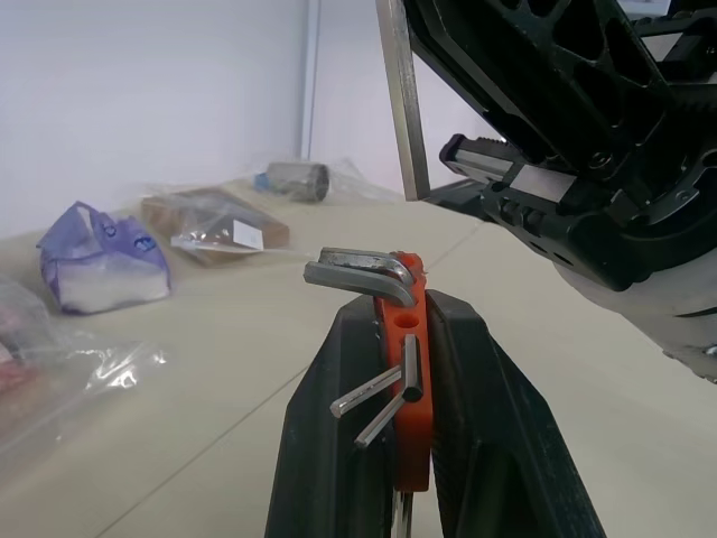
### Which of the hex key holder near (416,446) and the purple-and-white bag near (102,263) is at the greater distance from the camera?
The purple-and-white bag.

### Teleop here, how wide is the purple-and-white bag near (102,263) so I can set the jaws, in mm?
About 105 millimeters across.

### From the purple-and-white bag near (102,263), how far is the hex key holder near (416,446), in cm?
It comes to 39.9 centimeters.

